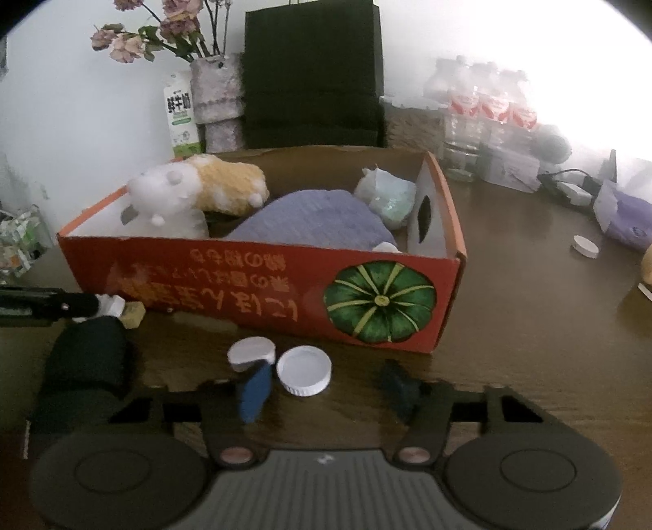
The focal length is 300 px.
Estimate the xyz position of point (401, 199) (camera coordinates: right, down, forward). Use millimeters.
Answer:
(69, -88, 267)

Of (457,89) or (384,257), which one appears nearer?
(384,257)

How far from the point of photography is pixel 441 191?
20.5 cm

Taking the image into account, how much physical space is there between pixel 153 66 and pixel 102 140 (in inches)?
14.49

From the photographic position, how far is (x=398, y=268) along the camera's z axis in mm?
142

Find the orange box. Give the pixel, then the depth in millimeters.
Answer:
(261, 281), 167 millimeters

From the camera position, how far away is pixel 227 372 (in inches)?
6.89

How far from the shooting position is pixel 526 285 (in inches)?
9.02

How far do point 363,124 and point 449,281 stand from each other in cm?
43.3

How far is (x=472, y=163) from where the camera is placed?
16.96 inches

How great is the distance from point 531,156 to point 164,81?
88.3cm

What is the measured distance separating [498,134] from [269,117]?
43.6cm

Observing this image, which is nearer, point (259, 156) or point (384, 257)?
point (384, 257)

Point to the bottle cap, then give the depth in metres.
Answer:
(304, 370), 0.165 metres

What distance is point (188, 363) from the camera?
180 millimetres

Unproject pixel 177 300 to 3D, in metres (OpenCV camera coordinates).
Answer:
(-0.107, 0.004, 0.200)

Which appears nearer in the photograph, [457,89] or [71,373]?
[71,373]

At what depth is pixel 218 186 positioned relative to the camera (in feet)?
0.847

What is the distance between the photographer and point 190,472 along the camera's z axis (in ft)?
0.151
